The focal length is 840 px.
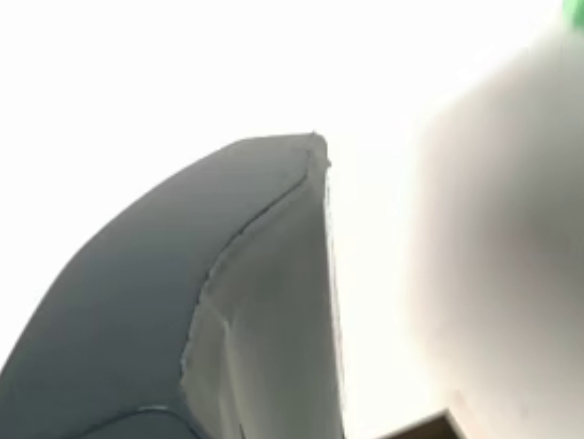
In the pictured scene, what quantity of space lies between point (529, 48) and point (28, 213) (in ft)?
0.548

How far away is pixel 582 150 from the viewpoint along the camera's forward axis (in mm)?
229

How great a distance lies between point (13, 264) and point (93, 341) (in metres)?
0.219

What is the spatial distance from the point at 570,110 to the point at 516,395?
92 mm

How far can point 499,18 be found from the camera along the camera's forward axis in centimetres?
22.3

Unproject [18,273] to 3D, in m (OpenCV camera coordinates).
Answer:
(-0.094, 0.018, 0.289)

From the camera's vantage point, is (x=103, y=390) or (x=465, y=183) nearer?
(x=103, y=390)

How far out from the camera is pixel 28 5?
0.830 ft

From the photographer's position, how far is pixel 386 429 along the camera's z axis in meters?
0.276

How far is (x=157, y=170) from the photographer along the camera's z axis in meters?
0.262

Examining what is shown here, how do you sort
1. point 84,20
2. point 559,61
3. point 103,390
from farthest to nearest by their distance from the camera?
point 84,20, point 559,61, point 103,390

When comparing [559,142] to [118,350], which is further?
[559,142]

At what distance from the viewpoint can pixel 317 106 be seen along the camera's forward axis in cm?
24.3

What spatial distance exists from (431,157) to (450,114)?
14 mm

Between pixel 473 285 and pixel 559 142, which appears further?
pixel 473 285

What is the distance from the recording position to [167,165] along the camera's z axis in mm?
261

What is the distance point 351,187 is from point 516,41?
0.207 feet

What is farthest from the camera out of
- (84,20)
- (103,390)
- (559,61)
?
(84,20)

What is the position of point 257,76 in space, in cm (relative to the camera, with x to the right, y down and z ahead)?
(-1.0, -4.2, 24.4)

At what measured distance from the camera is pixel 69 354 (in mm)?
81

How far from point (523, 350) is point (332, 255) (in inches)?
2.57

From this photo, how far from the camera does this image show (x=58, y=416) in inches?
2.95

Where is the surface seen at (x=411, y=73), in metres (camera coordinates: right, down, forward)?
(0.034, -0.041, 0.233)
